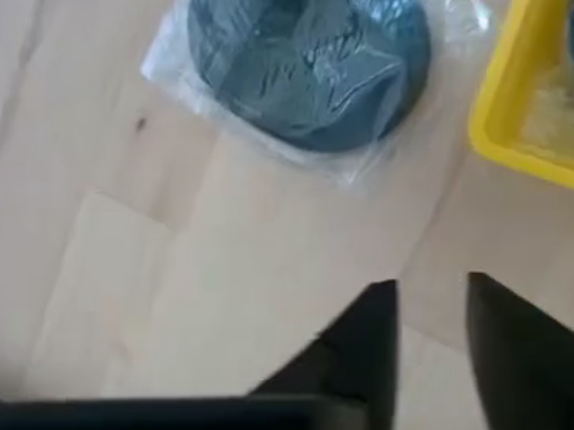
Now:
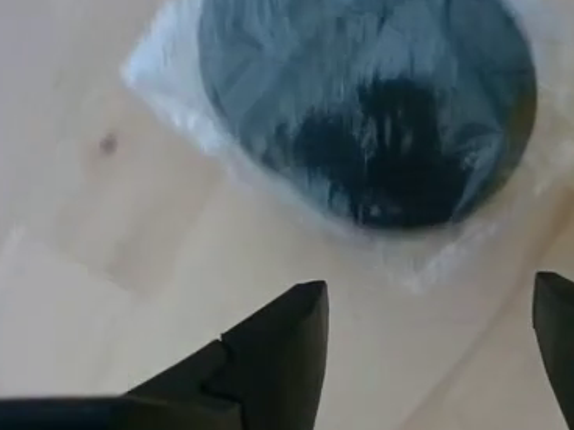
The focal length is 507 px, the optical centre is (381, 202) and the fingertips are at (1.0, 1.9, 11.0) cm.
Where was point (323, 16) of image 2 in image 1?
[266, 2]
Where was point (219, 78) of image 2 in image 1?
[202, 59]
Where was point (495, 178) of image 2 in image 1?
[405, 102]
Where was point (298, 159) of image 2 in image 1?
[261, 107]
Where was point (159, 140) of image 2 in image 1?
[173, 115]
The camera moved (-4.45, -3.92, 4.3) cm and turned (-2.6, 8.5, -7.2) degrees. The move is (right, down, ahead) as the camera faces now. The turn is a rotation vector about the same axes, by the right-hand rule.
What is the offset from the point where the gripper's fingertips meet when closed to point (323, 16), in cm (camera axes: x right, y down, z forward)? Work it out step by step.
Same point in image 1: (266, 2)
Lens distortion: small
Without the rotation = (266, 2) rotated by (2.6, -8.5, 7.2) degrees = (210, -53)
Disparity in x = 210 - 323 = -113 px
Pixels from centre = 210 - 381 = -171 px
Depth = (focal length * move right - pixels from centre * move ahead) / disparity = (507 * (-4.45) - (-171) * 4.3) / (-113) = (-2256.15 - (-735.3)) / (-113) = -1520.85 / (-113) = 13.5 cm
Right of the camera = (x - centre x) * depth / focal length = (323 - 381) * 13.5 / 507 = -1.5 cm
Down from the camera = (y - centre y) * depth / focal length = (16 - 202) * 13.5 / 507 = -5.0 cm
From the fingertips = (right, down, depth) - fingertips = (-1.5, -5.0, 13.5) - (1.0, 1.9, 11.0) = (-2.5, -6.9, 2.5) cm
Would closing now pinch that exact spot? no
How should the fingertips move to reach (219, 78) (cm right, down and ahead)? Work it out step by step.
Same point in image 1: (202, 59)
Lens distortion: small
Without the rotation = (202, 59) rotated by (2.6, -8.5, 7.2) degrees = (132, -5)
Disparity in x = 132 - 219 = -87 px
Pixels from centre = 132 - 381 = -249 px
Depth = (focal length * move right - pixels from centre * move ahead) / disparity = (507 * (-4.45) - (-249) * 4.3) / (-87) = (-2256.15 - (-1070.7)) / (-87) = -1185.45 / (-87) = 13.6 cm
Right of the camera = (x - centre x) * depth / focal length = (219 - 381) * 13.6 / 507 = -4.3 cm
Down from the camera = (y - centre y) * depth / focal length = (78 - 202) * 13.6 / 507 = -3.3 cm
From the fingertips = (right, down, depth) - fingertips = (-4.3, -3.3, 13.6) - (1.0, 1.9, 11.0) = (-5.3, -5.2, 2.6) cm
Would closing now pinch that exact spot? no
